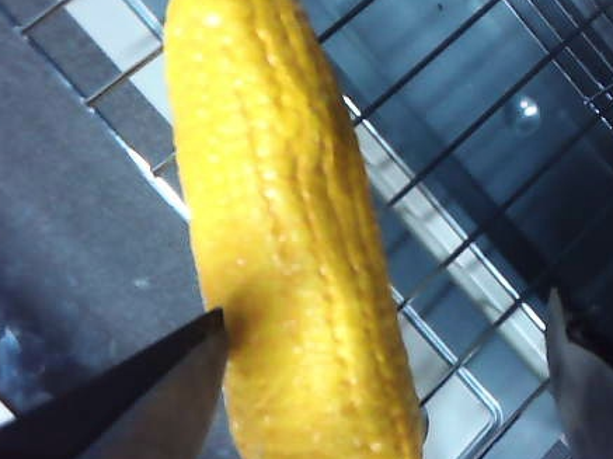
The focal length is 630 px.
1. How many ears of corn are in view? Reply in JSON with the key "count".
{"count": 1}
2. On which side, left or right, of the fingers is the corn seen at column 289, row 294?
left
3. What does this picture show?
A yellow ear of corn is seen up close between the dark tips of a gripper, with a metal wire rack behind it.
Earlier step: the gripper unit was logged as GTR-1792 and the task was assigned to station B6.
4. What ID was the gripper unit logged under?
GTR-1792
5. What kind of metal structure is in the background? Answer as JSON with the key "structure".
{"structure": "wire rack"}
